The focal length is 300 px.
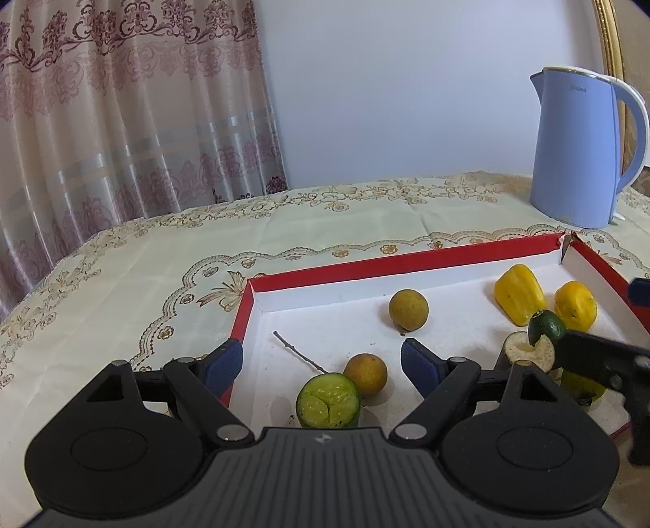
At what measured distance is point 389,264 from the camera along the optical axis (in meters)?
0.242

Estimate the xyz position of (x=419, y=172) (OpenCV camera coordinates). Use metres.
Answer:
(0.356, -0.361, 1.041)

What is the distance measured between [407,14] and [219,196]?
3.158 feet

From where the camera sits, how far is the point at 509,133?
0.834m

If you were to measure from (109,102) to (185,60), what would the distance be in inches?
11.49

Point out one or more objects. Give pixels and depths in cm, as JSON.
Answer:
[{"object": "thin twig", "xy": [295, 351], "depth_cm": 20.9}, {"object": "round brownish fruit", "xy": [408, 310], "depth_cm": 20.0}, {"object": "small orange fruit", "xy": [365, 373], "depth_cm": 16.0}, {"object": "cut green fruit", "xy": [328, 401], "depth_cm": 13.9}, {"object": "red-rimmed white tray", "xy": [365, 266], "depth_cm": 24.3}]

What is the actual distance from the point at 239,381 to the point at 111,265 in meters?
0.362

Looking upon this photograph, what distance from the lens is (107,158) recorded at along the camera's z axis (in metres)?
0.632

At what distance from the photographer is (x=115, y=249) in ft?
1.459

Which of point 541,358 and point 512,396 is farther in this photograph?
point 541,358

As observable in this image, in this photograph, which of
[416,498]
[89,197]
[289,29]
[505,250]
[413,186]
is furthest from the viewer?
[289,29]

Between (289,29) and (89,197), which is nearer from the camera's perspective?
(89,197)

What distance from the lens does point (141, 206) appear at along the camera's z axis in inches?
31.60

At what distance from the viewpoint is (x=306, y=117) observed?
1085 mm

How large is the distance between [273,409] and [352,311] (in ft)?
0.332

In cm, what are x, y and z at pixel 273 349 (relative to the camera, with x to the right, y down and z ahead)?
(-3.6, 5.9, 21.6)

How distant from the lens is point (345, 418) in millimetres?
131

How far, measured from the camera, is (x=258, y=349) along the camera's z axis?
0.716ft
